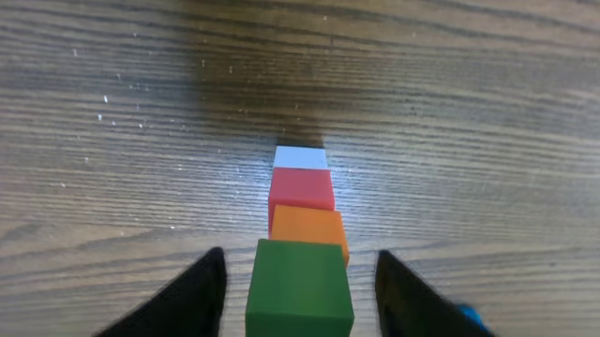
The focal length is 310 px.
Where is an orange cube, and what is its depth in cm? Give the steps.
Location: (305, 225)
Endpoints: (274, 214), (346, 240)
Size in the image = sqrt((346 - 274)^2 + (240 - 214)^2) = 77 px
Physical size: about 2.7 cm
Distance = focal length * physical size / size in the image = 310 * 2.7 / 77 = 10.9 cm
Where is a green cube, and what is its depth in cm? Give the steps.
Location: (298, 307)
Endpoints: (250, 288), (349, 288)
Size in the image = 349 - 250 = 99 px
Physical size: about 2.5 cm
Distance = focal length * physical size / size in the image = 310 * 2.5 / 99 = 7.8 cm
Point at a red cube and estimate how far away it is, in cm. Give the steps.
Location: (301, 186)
Endpoints: (269, 202), (334, 202)
Size in the image = 334 - 269 = 65 px
Physical size: about 2.5 cm
Distance = focal length * physical size / size in the image = 310 * 2.5 / 65 = 11.9 cm
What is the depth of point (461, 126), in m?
0.159
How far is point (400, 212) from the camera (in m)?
0.182
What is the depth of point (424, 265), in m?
0.200
